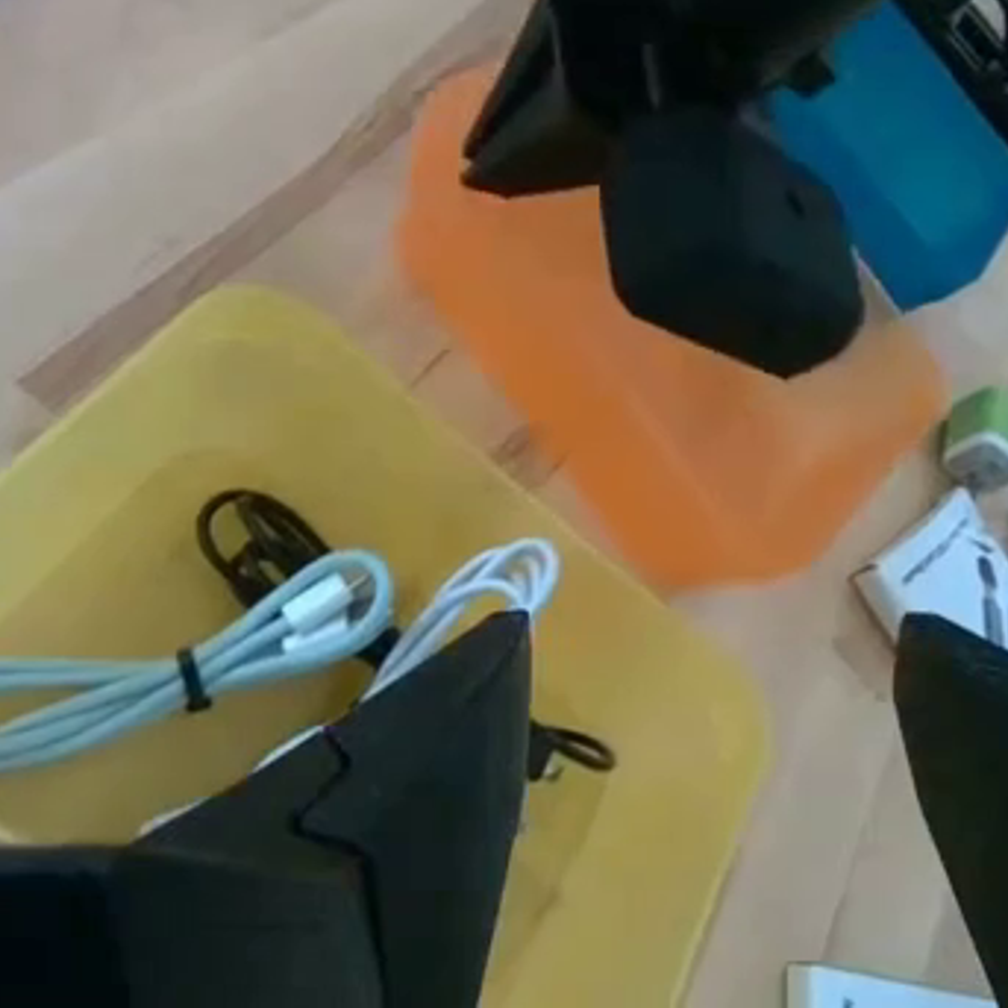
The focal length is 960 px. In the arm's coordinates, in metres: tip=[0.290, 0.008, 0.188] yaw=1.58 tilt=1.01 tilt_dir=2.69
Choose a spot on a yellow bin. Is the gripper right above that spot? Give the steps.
Yellow bin: at (57, 571)
Where the gripper would land: (253, 853)
Gap right in the picture ≈ -0.061 m
Gap up in the picture ≈ 0.062 m
Picture right, in the arm's axes = (cos(yaw), sin(yaw)) = (cos(1.58), sin(1.58)) = (-0.009, 1.000)
Picture up, in the arm's axes = (-sin(yaw), cos(yaw)) = (-1.000, -0.009)
Move = gap right × picture right + gap up × picture up = -0.061 × (-0.009, 1.000) + 0.062 × (-1.000, -0.009) = (-0.061, -0.062) m
New position = tip + move = (0.290, 0.008) + (-0.061, -0.062) = (0.229, -0.054) m
Distance to move = √((-0.061)² + (-0.062)²) = 0.087 m
Lined up (within 0.02 m)? 0.087 ≥ 0.02, so no
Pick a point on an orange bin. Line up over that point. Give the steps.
Orange bin: at (730, 459)
Where the gripper would land: (253, 853)
Gap right in the picture ≈ 0.157 m
Gap up in the picture ≈ 0.164 m
Picture right, in the arm's axes = (cos(yaw), sin(yaw)) = (cos(1.58), sin(1.58)) = (-0.009, 1.000)
Picture up, in the arm's axes = (-sin(yaw), cos(yaw)) = (-1.000, -0.009)
Move = gap right × picture right + gap up × picture up = 0.157 × (-0.009, 1.000) + 0.164 × (-1.000, -0.009) = (-0.165, 0.156) m
New position = tip + move = (0.290, 0.008) + (-0.165, 0.156) = (0.125, 0.164) m
Distance to move = √((-0.165)² + 0.156²) = 0.227 m
Lined up already (within 0.02 m)? 0.227 ≥ 0.02, so no
